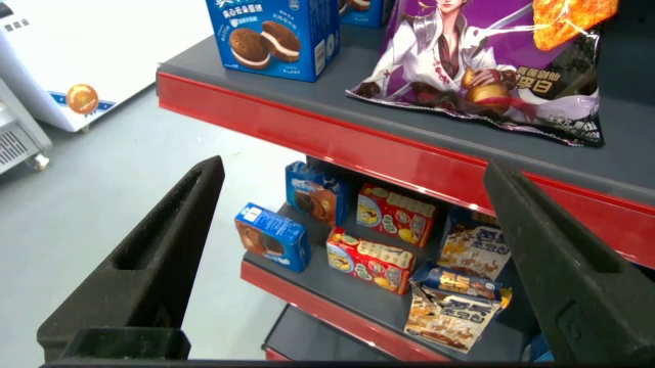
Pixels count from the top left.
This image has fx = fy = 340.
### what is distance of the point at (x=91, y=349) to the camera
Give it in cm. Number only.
6.1

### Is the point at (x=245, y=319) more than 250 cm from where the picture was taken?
no

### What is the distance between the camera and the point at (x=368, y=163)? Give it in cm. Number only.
28.7

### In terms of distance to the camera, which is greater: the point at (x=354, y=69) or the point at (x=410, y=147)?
point at (x=354, y=69)

